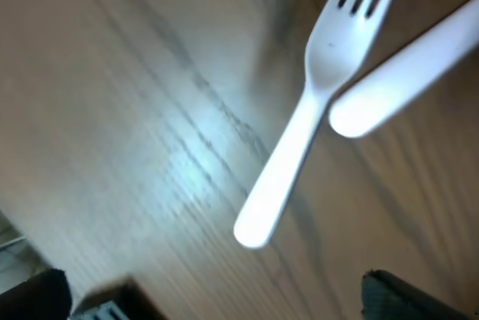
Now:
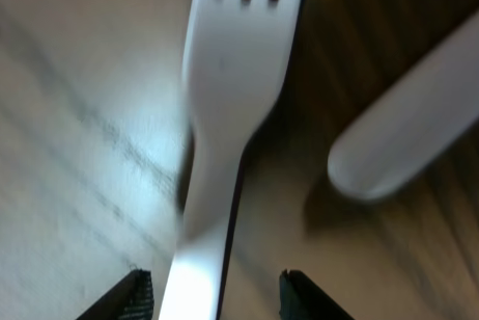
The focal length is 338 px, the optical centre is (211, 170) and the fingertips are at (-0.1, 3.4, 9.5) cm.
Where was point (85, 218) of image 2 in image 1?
[188, 147]
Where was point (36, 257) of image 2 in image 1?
[152, 169]
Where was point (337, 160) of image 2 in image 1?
[334, 113]
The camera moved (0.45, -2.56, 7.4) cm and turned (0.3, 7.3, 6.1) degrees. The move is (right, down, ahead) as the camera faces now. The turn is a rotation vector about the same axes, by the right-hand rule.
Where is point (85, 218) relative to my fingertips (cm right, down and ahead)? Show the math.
Same point in image 1: (188, 147)
Lens distortion: small
Corrected for the turn = (188, 147) rotated by (-0.3, -7.3, -6.1) degrees = (142, 153)
Parallax in y = 153 - 218 = -65 px
Pixels from centre = 153 - 170 = -17 px
Depth = (focal length * move down - pixels from centre * move ahead) / parallax = (338 * (-2.56) - (-17) * 7.4) / (-65) = (-865.28 - (-125.8)) / (-65) = -739.48 / (-65) = 11.4 cm
Right of the camera = (x - centre x) * depth / focal length = (85 - 211) * 11.4 / 338 = -4.2 cm
Down from the camera = (y - centre y) * depth / focal length = (218 - 170) * 11.4 / 338 = 1.6 cm
From the fingertips = (right, down, depth) - fingertips = (-4.2, 1.6, 11.4) - (-0.1, 3.4, 9.5) = (-4.1, -1.8, 1.9) cm
Is that point where the fingertips would close? no
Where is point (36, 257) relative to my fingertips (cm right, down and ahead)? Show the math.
Same point in image 1: (152, 169)
Lens distortion: small
Corrected for the turn = (152, 169) rotated by (-0.3, -7.3, -6.1) degrees = (107, 180)
Parallax in y = 180 - 257 = -77 px
Pixels from centre = 180 - 170 = 10 px
Depth = (focal length * move down - pixels from centre * move ahead) / parallax = (338 * (-2.56) - 10 * 7.4) / (-77) = (-865.28 - 74) / (-77) = -939.28 / (-77) = 12.2 cm
Right of the camera = (x - centre x) * depth / focal length = (36 - 211) * 12.2 / 338 = -6.3 cm
Down from the camera = (y - centre y) * depth / focal length = (257 - 170) * 12.2 / 338 = 3.1 cm
From the fingertips = (right, down, depth) - fingertips = (-6.3, 3.1, 12.2) - (-0.1, 3.4, 9.5) = (-6.2, -0.3, 2.7) cm
Is that point where the fingertips would close? no
